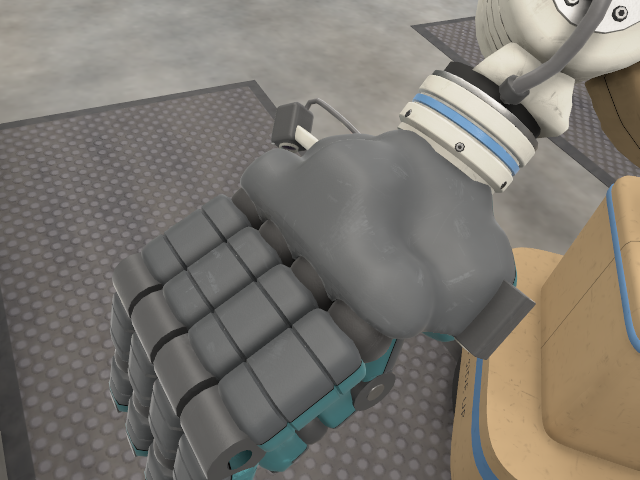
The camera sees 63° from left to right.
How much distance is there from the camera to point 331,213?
0.663ft

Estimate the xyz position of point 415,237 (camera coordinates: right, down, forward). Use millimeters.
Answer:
(38, -1, 210)

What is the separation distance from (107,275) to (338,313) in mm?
1044

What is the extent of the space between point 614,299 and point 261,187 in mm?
627

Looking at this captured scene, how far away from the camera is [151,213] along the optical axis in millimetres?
1265

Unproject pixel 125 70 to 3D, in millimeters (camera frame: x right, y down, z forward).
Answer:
(-623, -543, 1682)

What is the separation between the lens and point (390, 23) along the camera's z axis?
213.8 cm

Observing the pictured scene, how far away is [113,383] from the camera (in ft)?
0.89

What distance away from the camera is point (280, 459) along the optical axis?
302 mm

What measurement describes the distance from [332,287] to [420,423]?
0.87m

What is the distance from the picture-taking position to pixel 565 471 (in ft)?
2.47

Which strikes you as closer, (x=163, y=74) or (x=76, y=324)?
(x=76, y=324)

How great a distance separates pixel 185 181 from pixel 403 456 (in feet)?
2.76

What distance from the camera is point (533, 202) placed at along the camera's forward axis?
4.850ft

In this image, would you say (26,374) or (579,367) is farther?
(26,374)

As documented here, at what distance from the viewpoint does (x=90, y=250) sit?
3.834ft

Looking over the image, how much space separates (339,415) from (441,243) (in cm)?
14.6

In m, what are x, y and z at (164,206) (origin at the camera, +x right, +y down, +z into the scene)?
(-0.381, -0.082, 1.286)

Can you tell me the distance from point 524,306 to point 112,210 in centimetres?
120.5

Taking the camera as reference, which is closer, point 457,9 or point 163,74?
point 163,74

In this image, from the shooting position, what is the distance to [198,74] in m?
1.72

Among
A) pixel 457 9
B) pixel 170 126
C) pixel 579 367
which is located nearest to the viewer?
pixel 579 367

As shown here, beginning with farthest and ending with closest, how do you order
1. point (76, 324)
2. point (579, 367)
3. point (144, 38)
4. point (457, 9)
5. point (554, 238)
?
point (457, 9), point (144, 38), point (554, 238), point (76, 324), point (579, 367)
